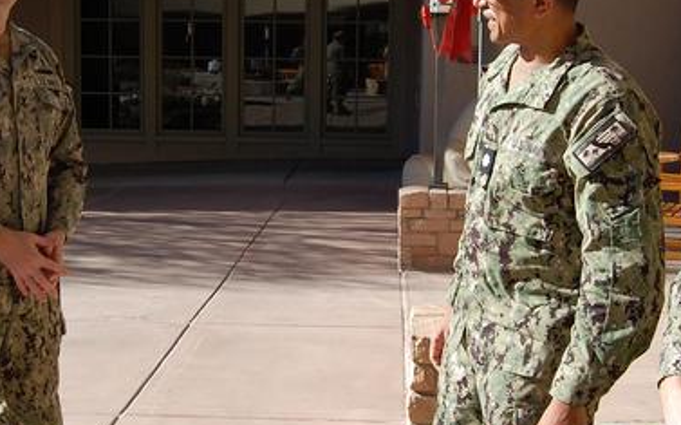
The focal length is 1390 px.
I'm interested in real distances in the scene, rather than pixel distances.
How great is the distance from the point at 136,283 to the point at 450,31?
517 centimetres

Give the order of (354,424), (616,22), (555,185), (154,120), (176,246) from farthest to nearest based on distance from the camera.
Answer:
1. (154,120)
2. (616,22)
3. (176,246)
4. (354,424)
5. (555,185)

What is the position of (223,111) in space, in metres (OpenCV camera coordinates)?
(-1.40, -1.20, 16.60)

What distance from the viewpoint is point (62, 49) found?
16.2 meters

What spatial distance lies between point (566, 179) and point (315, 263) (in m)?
6.70

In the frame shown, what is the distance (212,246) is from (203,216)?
5.23ft

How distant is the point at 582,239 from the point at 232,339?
179 inches

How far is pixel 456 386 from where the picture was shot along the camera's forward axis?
317 centimetres

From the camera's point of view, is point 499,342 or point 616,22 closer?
point 499,342

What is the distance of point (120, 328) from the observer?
757cm

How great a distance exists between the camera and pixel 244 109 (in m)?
16.7

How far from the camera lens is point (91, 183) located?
46.4 ft

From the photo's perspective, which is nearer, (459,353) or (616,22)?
(459,353)

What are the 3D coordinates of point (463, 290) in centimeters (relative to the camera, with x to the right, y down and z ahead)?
(28, 18, 318)

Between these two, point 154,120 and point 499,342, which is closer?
point 499,342

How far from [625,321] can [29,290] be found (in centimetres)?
164

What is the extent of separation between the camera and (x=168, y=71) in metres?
16.6

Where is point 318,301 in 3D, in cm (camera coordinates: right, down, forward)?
(-13, 53, 832)

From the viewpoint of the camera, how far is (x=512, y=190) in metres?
2.98

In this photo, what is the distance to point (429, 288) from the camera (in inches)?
339

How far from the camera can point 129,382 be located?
6.40 m

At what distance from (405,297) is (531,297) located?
536cm

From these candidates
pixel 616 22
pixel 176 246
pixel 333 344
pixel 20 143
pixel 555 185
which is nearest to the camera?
pixel 555 185
